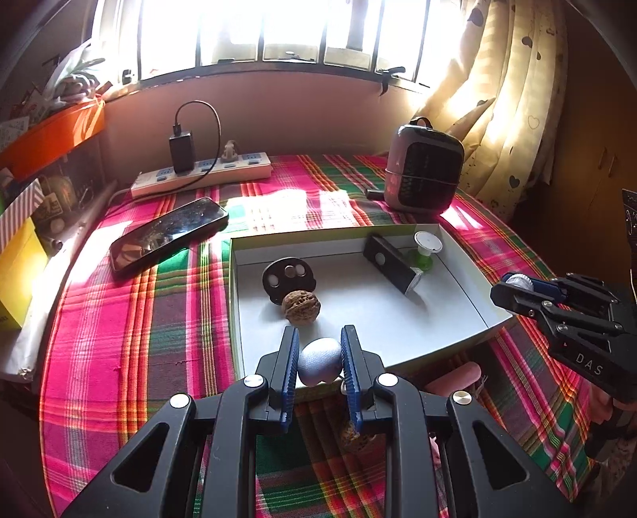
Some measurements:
In a Cartesian frame with y pointing up over the image, would subtracting the y of the white cap at <520, 282> from the y of the charger give a positive or negative number?
(A) negative
(B) positive
Answer:
(B) positive
Which would be the incorrect pick if the instruction was 'take the one on the left in this view', the white cap at <520, 282> or the phone?
(A) the phone
(B) the white cap
Answer:
(B) the white cap
Which of the charger or the black disc could be slid right, as the camera sees it, without getting any closer to the other?
(A) the black disc
(B) the charger
Answer:
(A) the black disc
Which way should I slide the crop box to centre the phone, left or right?
(A) right
(B) left
Answer:
(B) left
Sliding a ruler held flat across the picture from its bottom edge upward, which of the charger or the black disc does the ruler reach first?
(A) the charger
(B) the black disc
Answer:
(B) the black disc
If a sideways scanning beam hits the black disc after the white cap at <520, 282>, is it travelling toward the right or left?
(A) right
(B) left
Answer:
(B) left
